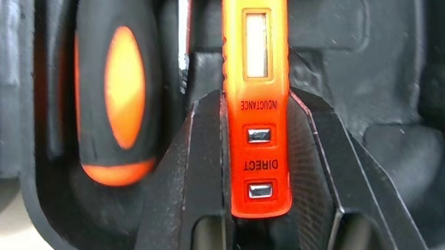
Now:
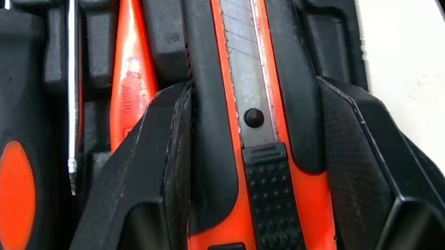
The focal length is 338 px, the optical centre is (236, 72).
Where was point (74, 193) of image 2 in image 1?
[183, 91]
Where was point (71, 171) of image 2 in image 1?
[181, 68]
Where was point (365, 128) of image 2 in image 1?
on the gripper
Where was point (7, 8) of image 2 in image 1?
out of view
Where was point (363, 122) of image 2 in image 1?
on the gripper
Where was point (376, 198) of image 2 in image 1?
on the gripper
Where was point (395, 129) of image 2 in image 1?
on the gripper
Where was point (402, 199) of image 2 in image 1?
on the gripper
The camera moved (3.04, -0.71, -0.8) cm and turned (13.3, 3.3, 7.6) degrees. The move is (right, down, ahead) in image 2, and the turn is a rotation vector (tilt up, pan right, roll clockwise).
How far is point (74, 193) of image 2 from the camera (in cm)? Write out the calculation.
In image 1: (183, 91)
Lens distortion: small
Corrected for the turn = (183, 91) rotated by (-13.3, -3.3, -7.6) degrees = (169, 181)
Shift in x = 169 - 74 = 95 px
Pixels from centre = 169 - 236 = -67 px
Depth = (focal length * move right - pixels from centre * move ahead) / shift = (338 * 3.04 - (-67) * (-0.8)) / 95 = (1027.52 - 53.6) / 95 = 973.92 / 95 = 10.3 cm
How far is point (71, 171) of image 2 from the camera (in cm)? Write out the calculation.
In image 1: (181, 68)
Lens distortion: small
Corrected for the turn = (181, 68) rotated by (-13.3, -3.3, -7.6) degrees = (164, 157)
Shift in x = 164 - 71 = 93 px
Pixels from centre = 164 - 236 = -72 px
Depth = (focal length * move right - pixels from centre * move ahead) / shift = (338 * 3.04 - (-72) * (-0.8)) / 93 = (1027.52 - 57.6) / 93 = 969.92 / 93 = 10.4 cm
